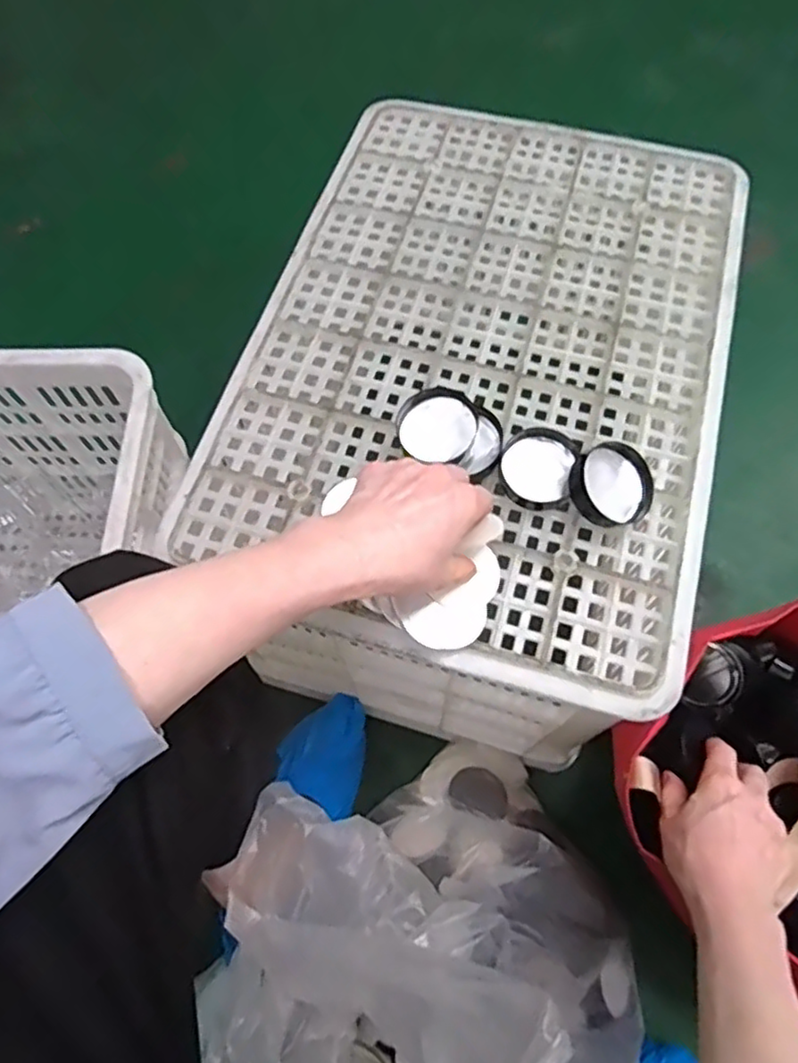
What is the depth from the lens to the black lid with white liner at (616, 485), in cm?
52.8
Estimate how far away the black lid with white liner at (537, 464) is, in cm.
54.4
